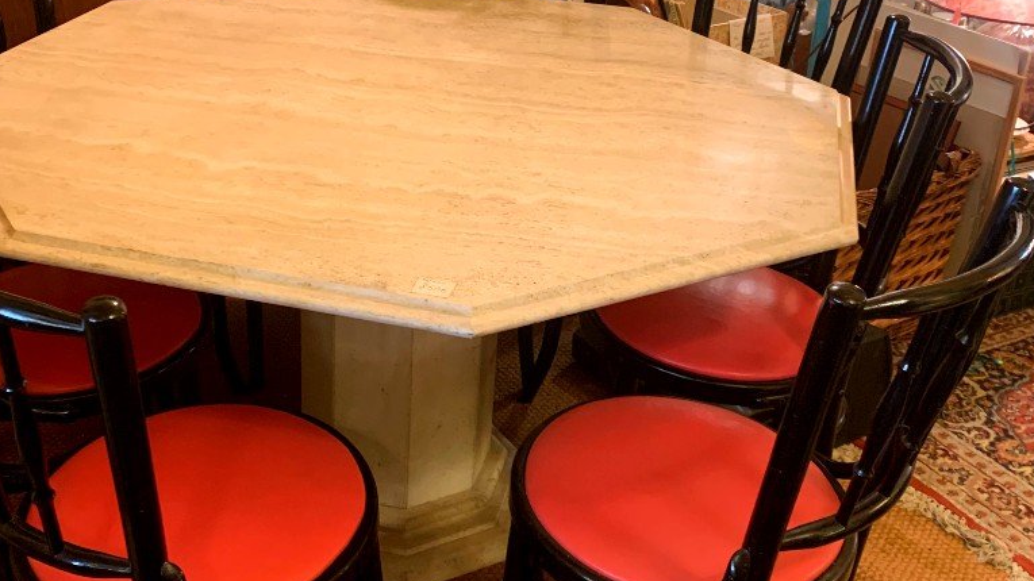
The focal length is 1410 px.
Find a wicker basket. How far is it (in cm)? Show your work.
Position in the image: (923, 226)
Edge pixels: (849, 279), (979, 157)
Size in the image = √((979 − 849)² + (279 − 157)²) = 178 px
Real size ≈ 31.9 cm
Distance = focal length × real size / size in the image = 1410 × 31.9 / 178 = 252.7 cm
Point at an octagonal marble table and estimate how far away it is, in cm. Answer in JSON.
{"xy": [399, 189], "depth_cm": 171.5}
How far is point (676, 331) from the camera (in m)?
1.958
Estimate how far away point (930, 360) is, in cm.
153.3
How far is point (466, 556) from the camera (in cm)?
215.1
